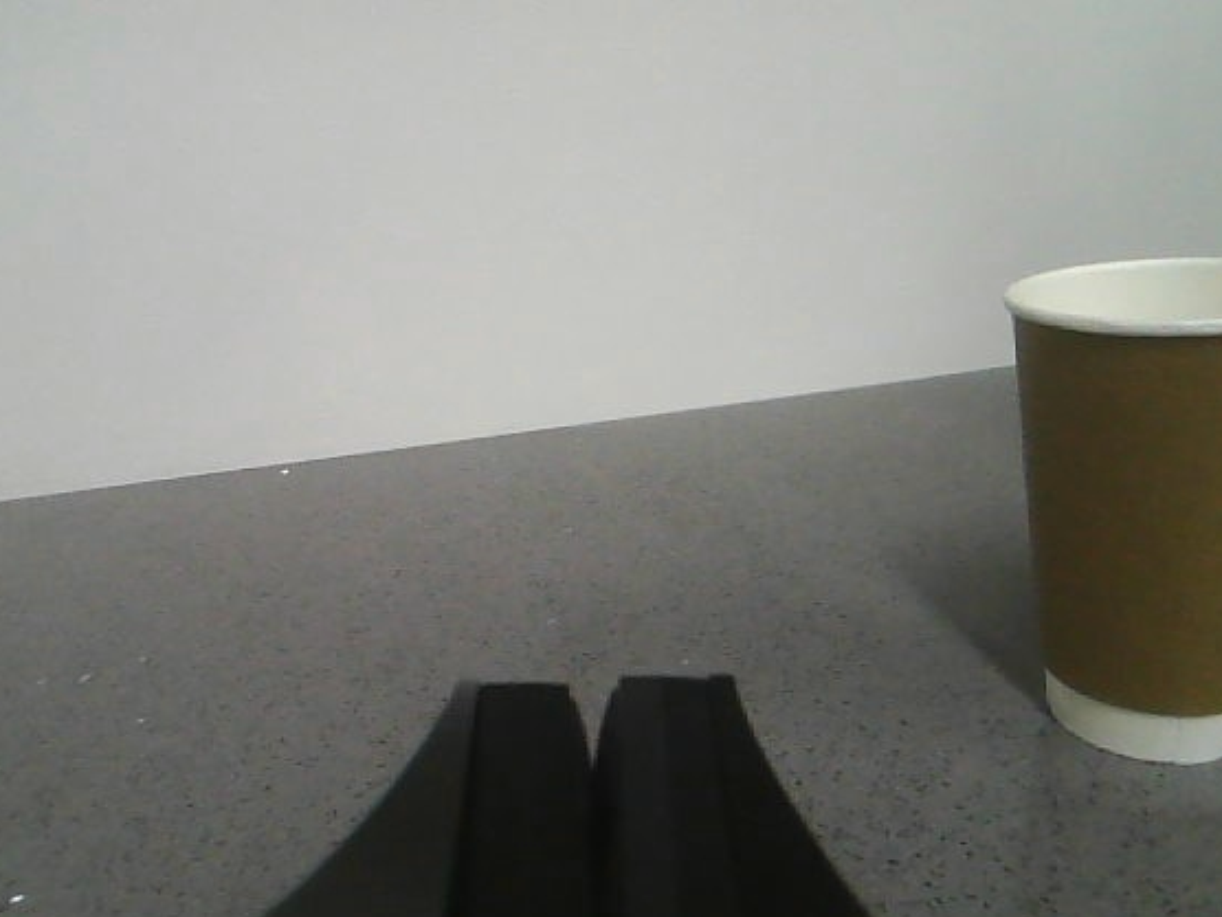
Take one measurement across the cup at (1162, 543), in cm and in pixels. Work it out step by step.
Real size ≈ 14.9 cm
Edges: (1162, 260), (1162, 761)
Apparent size = 761 - 260 = 501 px
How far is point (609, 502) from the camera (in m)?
0.561
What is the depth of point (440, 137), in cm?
64.1
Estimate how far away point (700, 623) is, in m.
0.425
